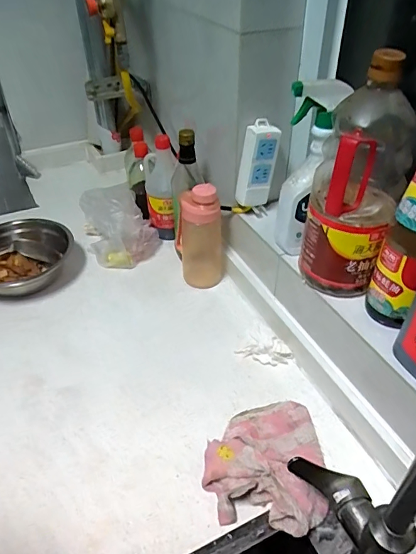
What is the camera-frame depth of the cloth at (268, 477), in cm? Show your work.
Edges: (291, 400), (291, 535)
Real size across the view ≈ 17.2 cm
Size in pixels = 535 - 400 = 135 px
Focal length ≈ 430 px
Distance = focal length · real size / size in pixels = 430 · 17.2 / 135 = 54.8 cm
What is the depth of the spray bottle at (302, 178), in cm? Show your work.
Edges: (333, 78), (277, 246)
Real size across the view ≈ 25.6 cm
Size in pixels = √((333 - 277)² + (246 - 78)²) = 177 px
Distance = focal length · real size / size in pixels = 430 · 25.6 / 177 = 62.2 cm
